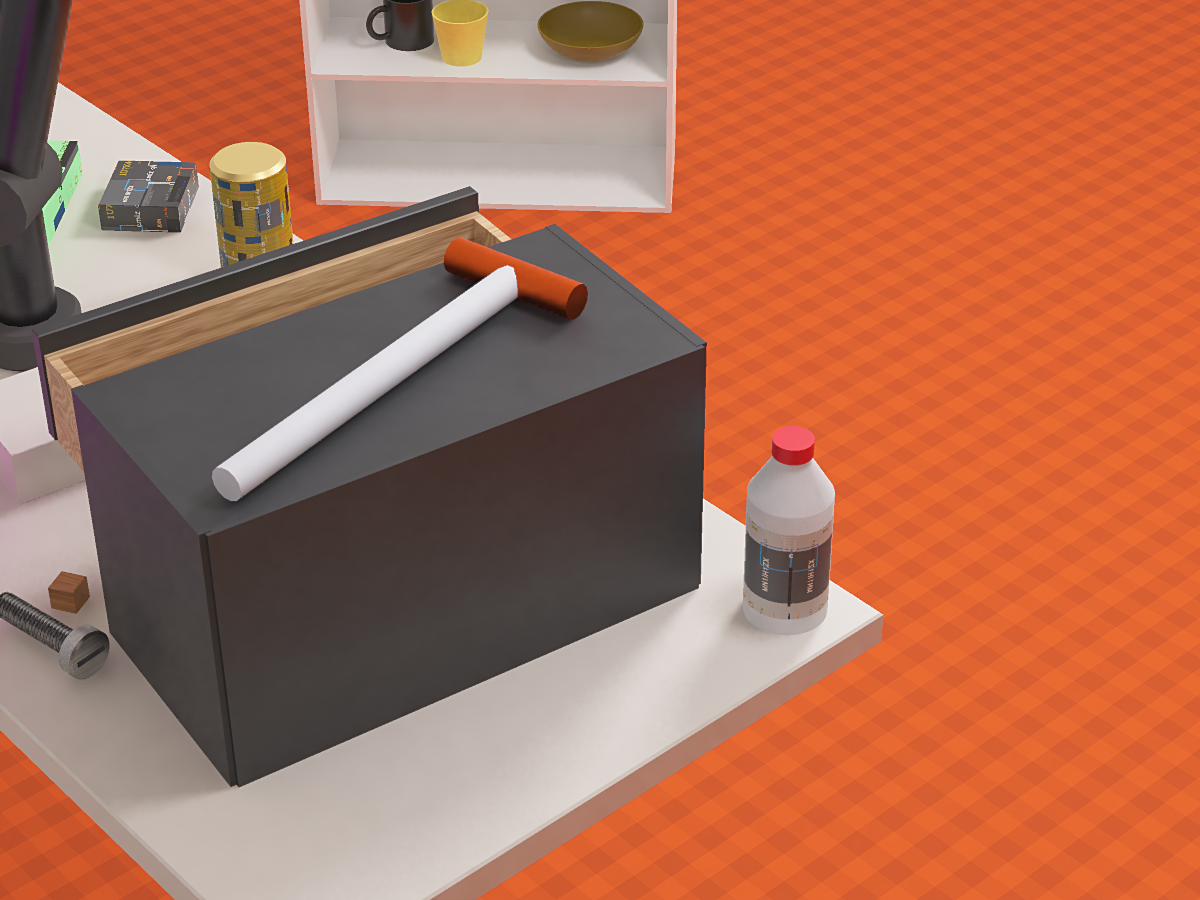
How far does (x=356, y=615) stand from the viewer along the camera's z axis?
166.1 cm

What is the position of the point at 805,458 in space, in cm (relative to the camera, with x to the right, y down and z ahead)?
(14.5, 0.6, 173.5)

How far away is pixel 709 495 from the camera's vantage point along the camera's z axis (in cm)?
326.6

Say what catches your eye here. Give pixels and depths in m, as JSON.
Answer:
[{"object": "hammer", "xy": [404, 357], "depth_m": 1.676}, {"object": "can", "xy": [250, 201], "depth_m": 2.127}]

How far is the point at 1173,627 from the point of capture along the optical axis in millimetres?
3042

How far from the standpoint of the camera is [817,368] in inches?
138.11

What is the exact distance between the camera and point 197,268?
222.4 cm

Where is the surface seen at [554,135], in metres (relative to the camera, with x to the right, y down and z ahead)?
(-0.074, -0.512, 4.017)

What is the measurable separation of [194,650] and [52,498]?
355mm

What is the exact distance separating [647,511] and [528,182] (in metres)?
2.205

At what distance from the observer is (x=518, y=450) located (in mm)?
1670

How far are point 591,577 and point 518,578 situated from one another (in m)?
0.067

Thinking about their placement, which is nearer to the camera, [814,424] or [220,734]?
[220,734]

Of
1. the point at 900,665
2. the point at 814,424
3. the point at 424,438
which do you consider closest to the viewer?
the point at 424,438

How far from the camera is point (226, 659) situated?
5.294 feet

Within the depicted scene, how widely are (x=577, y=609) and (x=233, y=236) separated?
0.563 m

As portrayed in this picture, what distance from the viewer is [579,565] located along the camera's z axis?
1.763 m

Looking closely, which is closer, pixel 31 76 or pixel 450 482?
pixel 450 482
